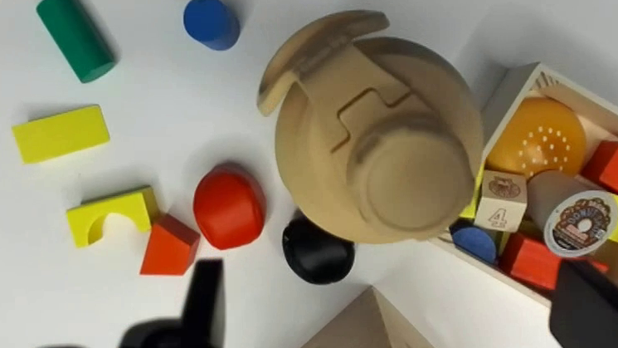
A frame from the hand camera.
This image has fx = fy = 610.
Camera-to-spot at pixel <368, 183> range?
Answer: 190 mm
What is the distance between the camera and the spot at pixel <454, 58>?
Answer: 455 mm
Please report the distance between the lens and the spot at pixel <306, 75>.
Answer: 224 mm
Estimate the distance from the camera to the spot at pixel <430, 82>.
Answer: 223 mm
